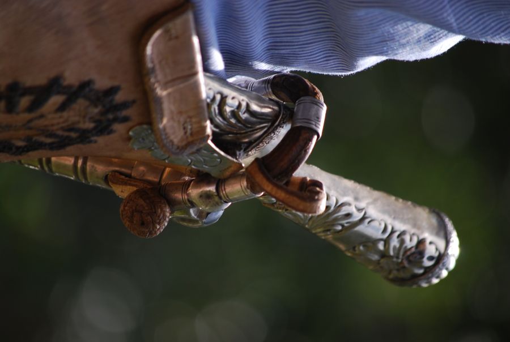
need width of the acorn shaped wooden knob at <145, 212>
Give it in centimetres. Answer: 2.2 centimetres
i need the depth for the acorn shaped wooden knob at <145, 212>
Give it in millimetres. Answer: 454 millimetres
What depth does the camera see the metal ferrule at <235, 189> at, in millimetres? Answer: 446 millimetres
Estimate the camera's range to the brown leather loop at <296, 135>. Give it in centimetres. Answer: 43.2 centimetres
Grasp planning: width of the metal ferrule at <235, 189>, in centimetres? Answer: 1.2 centimetres
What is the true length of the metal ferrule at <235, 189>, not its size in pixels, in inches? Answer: 0.8 inches
